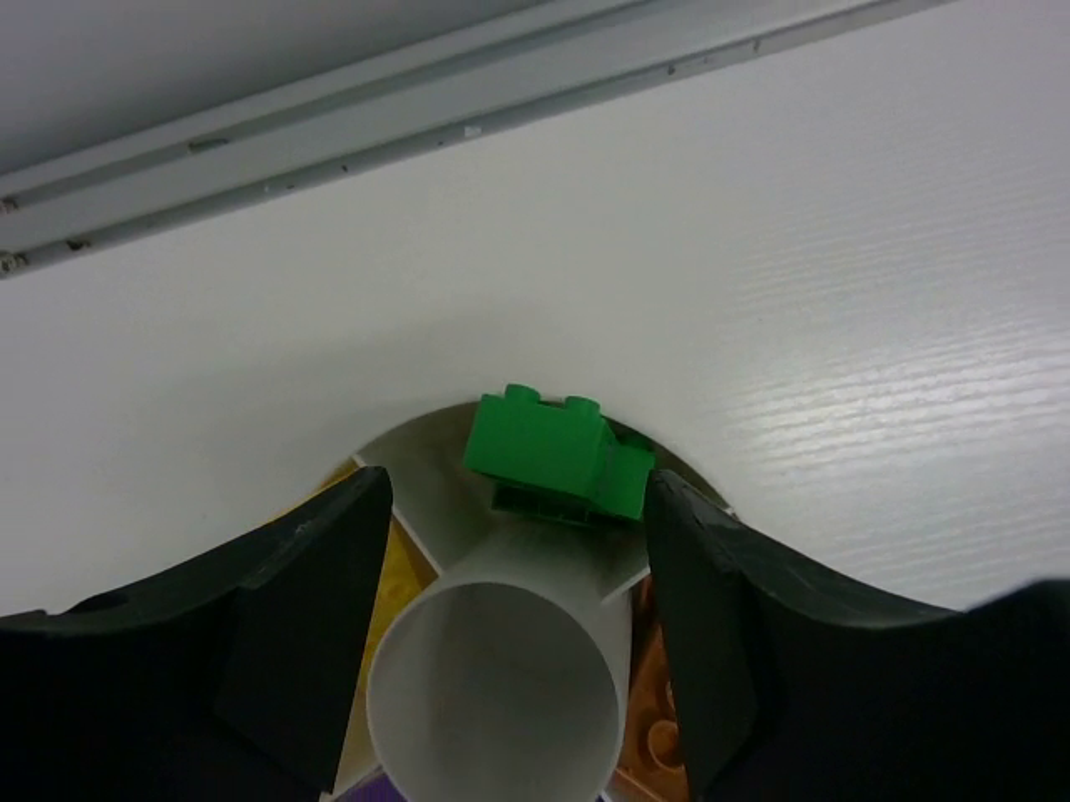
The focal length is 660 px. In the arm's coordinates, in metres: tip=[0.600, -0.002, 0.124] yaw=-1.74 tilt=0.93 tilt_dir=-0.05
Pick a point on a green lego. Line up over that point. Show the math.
Green lego: pixel (555, 460)
Going straight down, the gripper lands at: (523, 478)
Gap right in the image ≈ 0.008 m
Gap up in the image ≈ 0.004 m
Image right, in the arm's axes = (cos(yaw), sin(yaw)) = (cos(-1.74), sin(-1.74)) = (-0.168, -0.986)
Image up, in the arm's axes = (-sin(yaw), cos(yaw)) = (0.986, -0.168)
Move = gap right * image right + gap up * image up = 0.008 * (-0.168, -0.986) + 0.004 * (0.986, -0.168) = (0.003, -0.009) m
Goal = tip + move = (0.600, -0.002) + (0.003, -0.009) = (0.603, -0.011) m
Length of the move = sqrt(0.003^2 + (-0.009)^2) = 0.009 m
Already lined up (within 0.02 m)? 0.009 < 0.02, so yes
